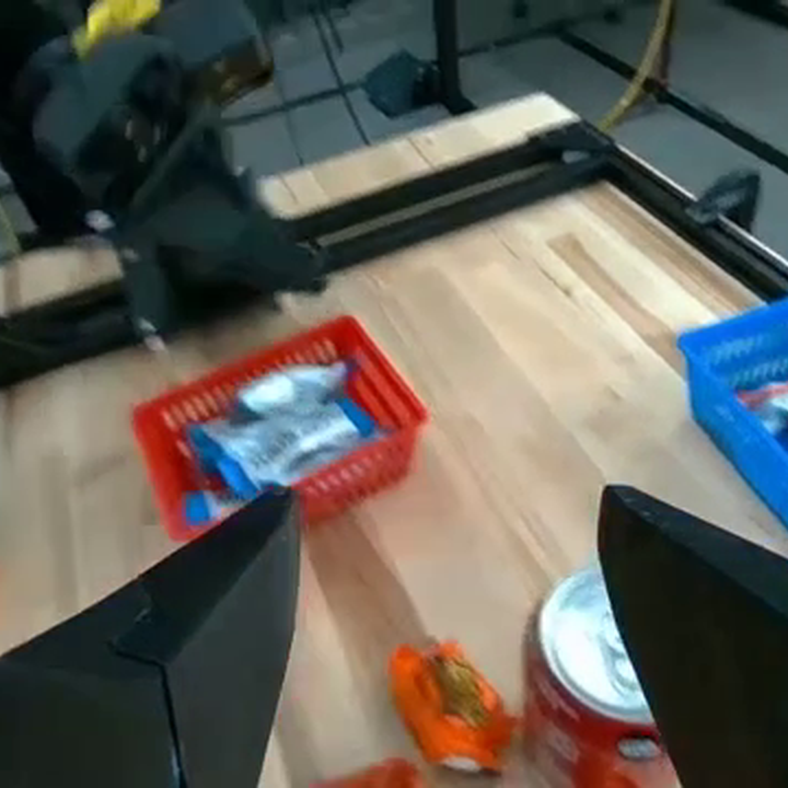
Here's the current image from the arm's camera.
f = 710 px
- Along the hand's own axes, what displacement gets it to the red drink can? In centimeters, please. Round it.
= right: 5; down: 13; forward: 8
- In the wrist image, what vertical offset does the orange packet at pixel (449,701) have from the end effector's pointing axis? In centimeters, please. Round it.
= down: 19
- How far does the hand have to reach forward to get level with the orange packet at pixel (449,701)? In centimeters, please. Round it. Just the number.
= 15
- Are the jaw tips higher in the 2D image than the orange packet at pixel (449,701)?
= yes
